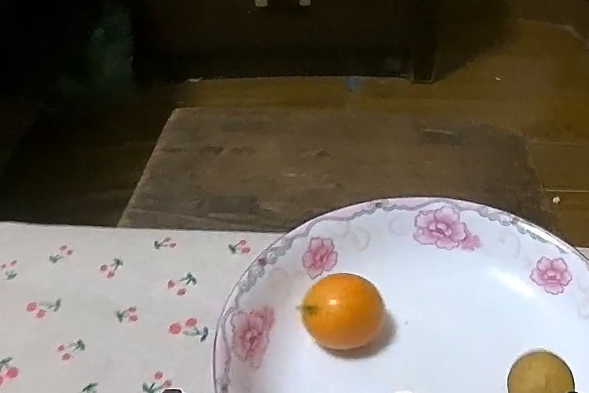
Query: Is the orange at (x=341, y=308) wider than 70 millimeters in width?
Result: No
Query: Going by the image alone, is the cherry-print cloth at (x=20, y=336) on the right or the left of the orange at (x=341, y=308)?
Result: Left
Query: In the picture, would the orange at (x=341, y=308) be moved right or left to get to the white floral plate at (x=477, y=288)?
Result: Right
